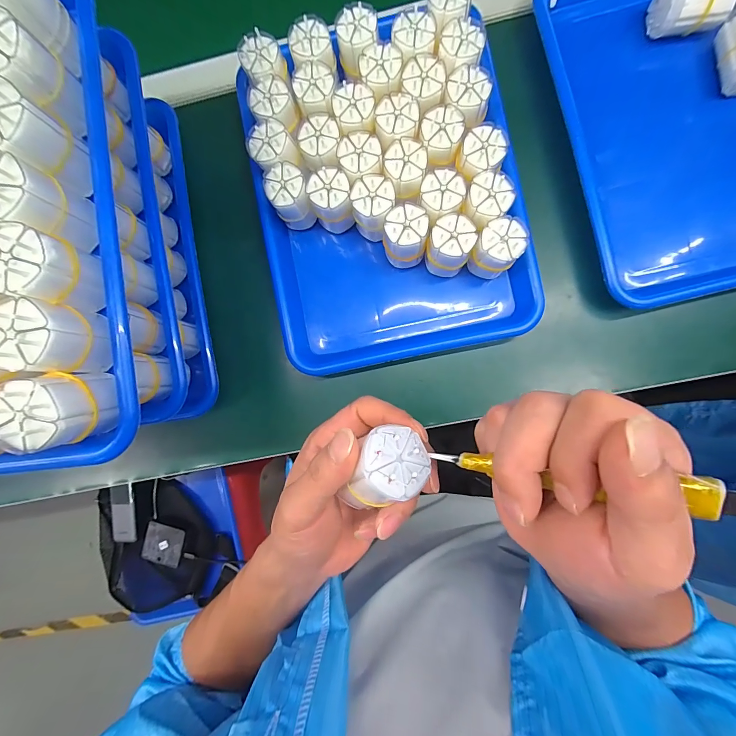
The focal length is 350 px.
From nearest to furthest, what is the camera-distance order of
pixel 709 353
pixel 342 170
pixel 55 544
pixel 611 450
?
pixel 611 450, pixel 342 170, pixel 709 353, pixel 55 544

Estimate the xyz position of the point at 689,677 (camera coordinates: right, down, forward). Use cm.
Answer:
(20.9, 20.1, 22.8)

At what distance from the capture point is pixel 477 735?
0.625 feet

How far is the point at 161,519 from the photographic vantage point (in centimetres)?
71.9

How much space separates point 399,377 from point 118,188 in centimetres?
36.2

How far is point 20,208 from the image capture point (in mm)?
187

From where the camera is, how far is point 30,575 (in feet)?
4.680

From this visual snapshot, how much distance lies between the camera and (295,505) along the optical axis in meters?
0.196

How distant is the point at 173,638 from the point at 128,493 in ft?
1.445

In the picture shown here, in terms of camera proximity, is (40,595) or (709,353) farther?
(40,595)

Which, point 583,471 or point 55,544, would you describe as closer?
point 583,471

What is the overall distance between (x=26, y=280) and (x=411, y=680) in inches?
12.80

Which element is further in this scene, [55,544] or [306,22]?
[55,544]

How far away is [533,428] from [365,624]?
0.220 m

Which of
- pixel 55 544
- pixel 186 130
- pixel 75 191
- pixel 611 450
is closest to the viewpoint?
pixel 611 450

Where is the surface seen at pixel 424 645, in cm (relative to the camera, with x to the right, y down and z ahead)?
(4.1, 20.0, 25.3)

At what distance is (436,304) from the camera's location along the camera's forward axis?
0.372 metres

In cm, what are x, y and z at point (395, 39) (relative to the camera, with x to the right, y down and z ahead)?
(2.4, -28.7, 30.7)

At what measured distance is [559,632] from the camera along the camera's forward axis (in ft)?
0.753

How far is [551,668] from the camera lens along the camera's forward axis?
0.218 metres

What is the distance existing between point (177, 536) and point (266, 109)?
72.5 centimetres

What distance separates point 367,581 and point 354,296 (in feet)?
0.974

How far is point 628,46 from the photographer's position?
359mm
